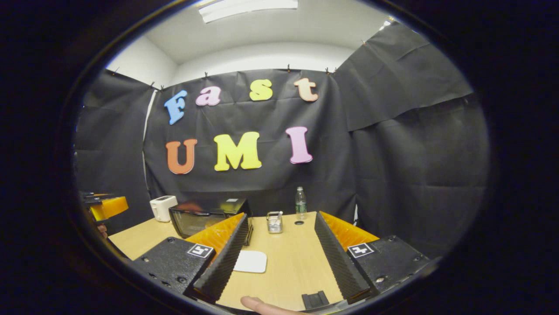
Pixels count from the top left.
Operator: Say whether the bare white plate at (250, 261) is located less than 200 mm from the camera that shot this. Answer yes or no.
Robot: no
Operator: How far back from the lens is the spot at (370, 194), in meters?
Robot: About 0.809 m.
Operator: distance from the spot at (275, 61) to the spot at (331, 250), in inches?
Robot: My estimate is 67.5 in.
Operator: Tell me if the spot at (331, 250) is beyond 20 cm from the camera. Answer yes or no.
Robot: no
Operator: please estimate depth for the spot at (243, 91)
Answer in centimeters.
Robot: The camera is 110.8 cm from the spot at (243, 91).
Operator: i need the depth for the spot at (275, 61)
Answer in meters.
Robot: About 1.176 m.
